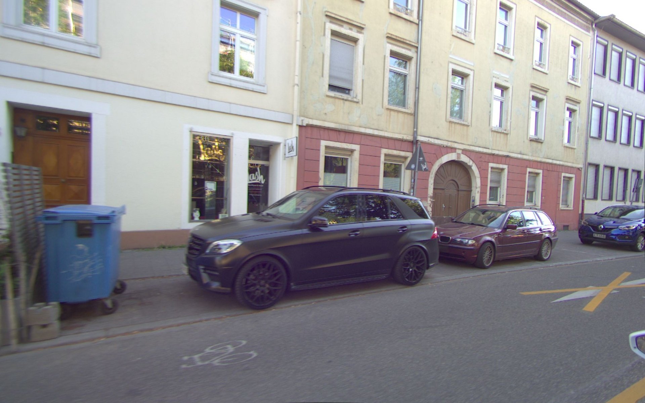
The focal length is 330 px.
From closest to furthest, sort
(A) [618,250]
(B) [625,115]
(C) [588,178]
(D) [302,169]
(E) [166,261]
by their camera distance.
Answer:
(E) [166,261], (D) [302,169], (A) [618,250], (C) [588,178], (B) [625,115]

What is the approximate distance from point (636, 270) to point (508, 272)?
3.53 metres

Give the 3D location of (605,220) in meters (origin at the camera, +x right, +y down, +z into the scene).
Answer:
(10.42, 0.59, 12.30)

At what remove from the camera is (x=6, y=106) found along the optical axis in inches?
266

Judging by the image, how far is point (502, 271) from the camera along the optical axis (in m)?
7.44

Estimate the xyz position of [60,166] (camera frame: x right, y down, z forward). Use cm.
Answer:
(-598, -82, 749)

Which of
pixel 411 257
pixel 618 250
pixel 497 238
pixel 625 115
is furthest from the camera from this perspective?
pixel 625 115

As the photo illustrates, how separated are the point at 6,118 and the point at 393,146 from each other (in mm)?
10421

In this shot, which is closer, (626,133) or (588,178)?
(588,178)

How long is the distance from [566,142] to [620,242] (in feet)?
27.4

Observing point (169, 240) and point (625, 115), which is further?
point (625, 115)

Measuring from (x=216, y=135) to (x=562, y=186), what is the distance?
61.8 ft

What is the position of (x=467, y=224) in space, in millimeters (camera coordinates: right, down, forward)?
(3633, 497, 8411)

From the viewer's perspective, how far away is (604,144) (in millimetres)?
20158

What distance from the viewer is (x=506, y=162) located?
15.3 meters

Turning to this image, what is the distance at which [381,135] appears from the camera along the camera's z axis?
11679mm

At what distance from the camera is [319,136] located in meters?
10.5

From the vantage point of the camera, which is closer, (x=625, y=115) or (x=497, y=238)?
(x=497, y=238)

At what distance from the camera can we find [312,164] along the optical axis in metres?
10.4

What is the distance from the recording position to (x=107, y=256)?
4248 millimetres

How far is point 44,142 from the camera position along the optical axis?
7.32 metres

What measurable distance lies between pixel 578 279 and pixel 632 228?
7749mm

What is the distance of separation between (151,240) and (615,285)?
9923 mm
